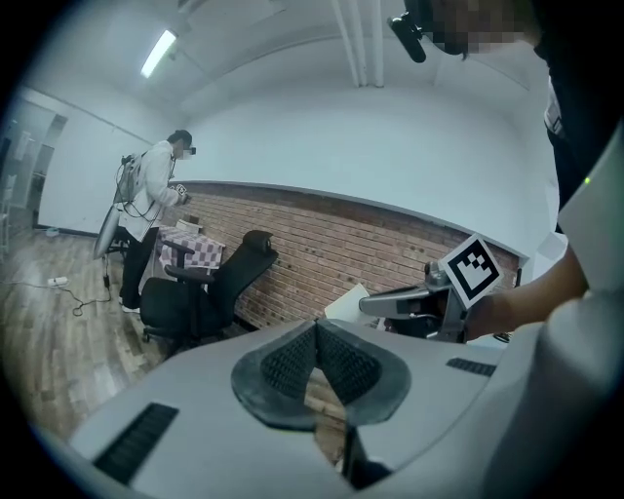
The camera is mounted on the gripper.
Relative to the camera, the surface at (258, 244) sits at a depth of 104.7 cm.
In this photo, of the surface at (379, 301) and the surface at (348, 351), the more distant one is the surface at (379, 301).
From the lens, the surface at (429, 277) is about 18.3 cm away.
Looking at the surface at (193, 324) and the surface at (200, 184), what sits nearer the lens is the surface at (193, 324).
